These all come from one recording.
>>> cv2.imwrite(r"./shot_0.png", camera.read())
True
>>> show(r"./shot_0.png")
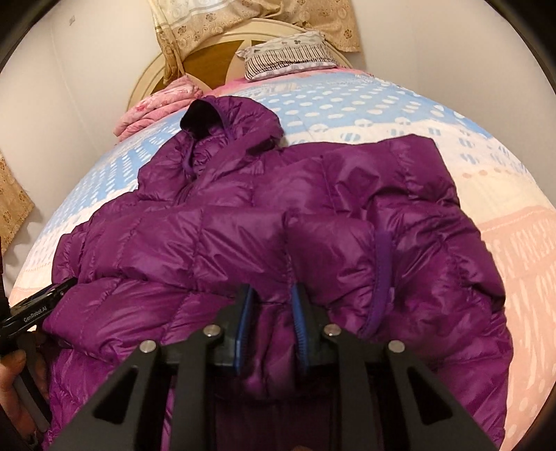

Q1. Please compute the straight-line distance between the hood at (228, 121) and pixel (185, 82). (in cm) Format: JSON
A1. {"estimate_cm": 126.9}

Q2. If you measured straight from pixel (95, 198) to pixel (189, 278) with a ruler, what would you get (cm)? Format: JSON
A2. {"estimate_cm": 48.2}

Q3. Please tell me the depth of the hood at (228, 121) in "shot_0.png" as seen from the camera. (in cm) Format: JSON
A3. {"estimate_cm": 30.0}

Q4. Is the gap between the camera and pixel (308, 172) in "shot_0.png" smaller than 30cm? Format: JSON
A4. {"estimate": true}

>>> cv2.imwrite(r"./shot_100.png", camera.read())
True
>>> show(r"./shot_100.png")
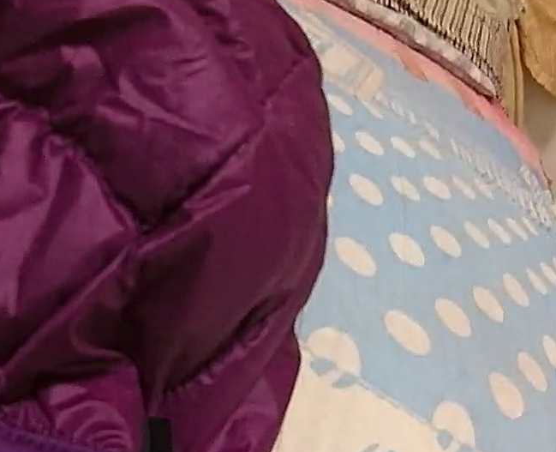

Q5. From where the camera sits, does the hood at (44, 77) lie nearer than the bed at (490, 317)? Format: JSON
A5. {"estimate": true}

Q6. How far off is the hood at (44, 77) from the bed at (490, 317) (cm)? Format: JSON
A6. {"estimate_cm": 31.9}

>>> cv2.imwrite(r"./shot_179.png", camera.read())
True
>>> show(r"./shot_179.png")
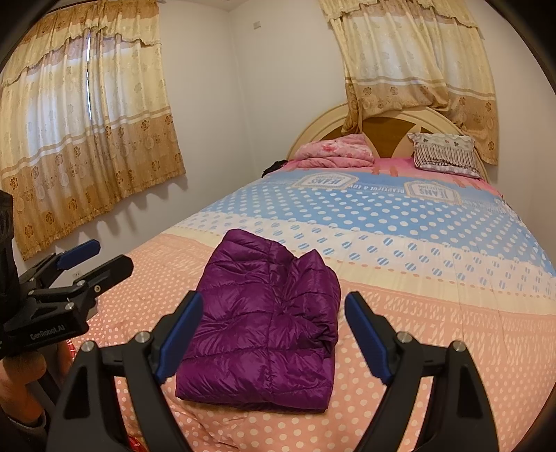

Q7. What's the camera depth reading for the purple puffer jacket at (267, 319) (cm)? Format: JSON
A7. {"estimate_cm": 25.8}

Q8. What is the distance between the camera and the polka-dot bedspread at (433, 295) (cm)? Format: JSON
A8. {"estimate_cm": 32.3}

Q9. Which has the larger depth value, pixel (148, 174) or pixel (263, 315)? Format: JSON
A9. {"estimate": "pixel (148, 174)"}

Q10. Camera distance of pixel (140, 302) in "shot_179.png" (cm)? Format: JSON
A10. {"estimate_cm": 43.6}

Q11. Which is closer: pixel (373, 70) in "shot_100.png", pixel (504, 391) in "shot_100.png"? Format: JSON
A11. {"estimate": "pixel (504, 391) in \"shot_100.png\""}

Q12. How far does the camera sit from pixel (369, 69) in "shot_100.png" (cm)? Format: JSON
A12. {"estimate_cm": 69.4}

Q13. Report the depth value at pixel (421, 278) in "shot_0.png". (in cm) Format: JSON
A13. {"estimate_cm": 8.7}

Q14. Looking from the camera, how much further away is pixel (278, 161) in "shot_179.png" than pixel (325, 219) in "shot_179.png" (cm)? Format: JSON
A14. {"estimate_cm": 141.5}

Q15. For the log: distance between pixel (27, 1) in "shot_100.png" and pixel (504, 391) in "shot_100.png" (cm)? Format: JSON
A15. {"estimate_cm": 29.7}

